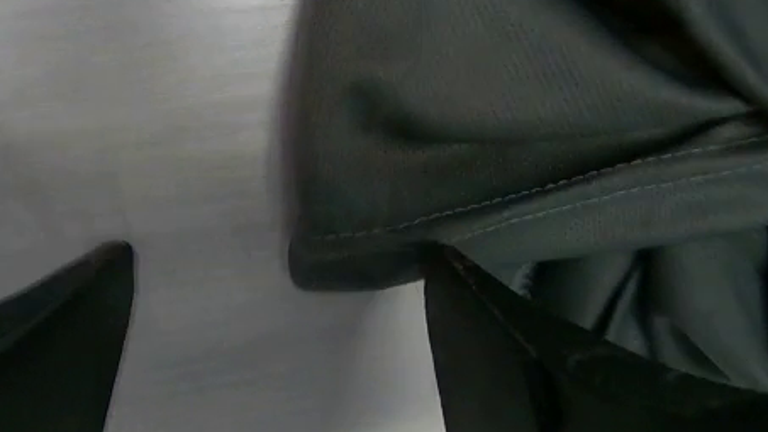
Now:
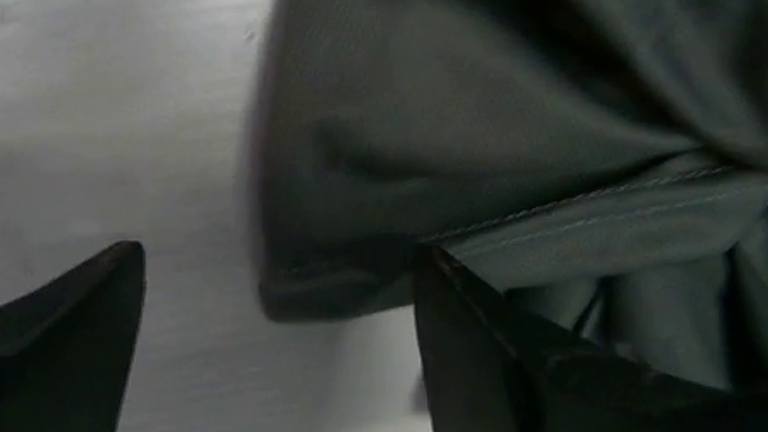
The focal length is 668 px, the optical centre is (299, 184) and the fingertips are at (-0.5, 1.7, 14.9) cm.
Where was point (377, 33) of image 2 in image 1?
out of view
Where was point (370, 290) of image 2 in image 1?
[403, 259]
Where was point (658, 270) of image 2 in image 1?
[701, 241]
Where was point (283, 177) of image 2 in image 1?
[319, 138]
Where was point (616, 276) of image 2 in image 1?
[655, 248]
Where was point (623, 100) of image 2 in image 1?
[672, 62]
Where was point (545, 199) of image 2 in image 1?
[585, 167]
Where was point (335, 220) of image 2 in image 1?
[370, 186]
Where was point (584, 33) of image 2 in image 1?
out of view
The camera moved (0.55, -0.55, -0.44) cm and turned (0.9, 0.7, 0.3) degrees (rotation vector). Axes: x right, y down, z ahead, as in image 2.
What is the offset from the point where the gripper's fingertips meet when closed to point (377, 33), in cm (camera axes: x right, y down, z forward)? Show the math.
In image 1: out of view, so can't triangulate
Estimated depth ~ 13.8 cm
Right of the camera = (x - centre x) * depth / focal length = (377 - 299) * 13.8 / 668 = 1.6 cm
Down from the camera = (y - centre y) * depth / focal length = (33 - 184) * 13.8 / 668 = -3.1 cm
Offset = (right, down, depth) - fingertips = (1.6, -3.1, 13.8) - (-0.5, 1.7, 14.9) = (2.1, -4.8, -1.1) cm
Between the fingers? no
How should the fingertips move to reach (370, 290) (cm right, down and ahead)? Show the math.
In image 1: (403, 259)
Lens distortion: small
With the camera's turn undone = (403, 259) rotated by (-0.9, -0.7, -0.3) degrees = (395, 269)
Disparity in x = 395 - 370 = 25 px
Pixels from centre = 395 - 299 = 96 px
Depth = (focal length * move right - pixels from centre * move ahead) / disparity = (668 * 0.55 - 96 * (-0.44)) / 25 = (367.4 - (-42.24)) / 25 = 409.64 / 25 = 16.4 cm
Right of the camera = (x - centre x) * depth / focal length = (370 - 299) * 16.4 / 668 = 1.7 cm
Down from the camera = (y - centre y) * depth / focal length = (290 - 184) * 16.4 / 668 = 2.6 cm
Offset = (right, down, depth) - fingertips = (1.7, 2.6, 16.4) - (-0.5, 1.7, 14.9) = (2.2, 0.9, 1.5) cm
Between the fingers? maybe
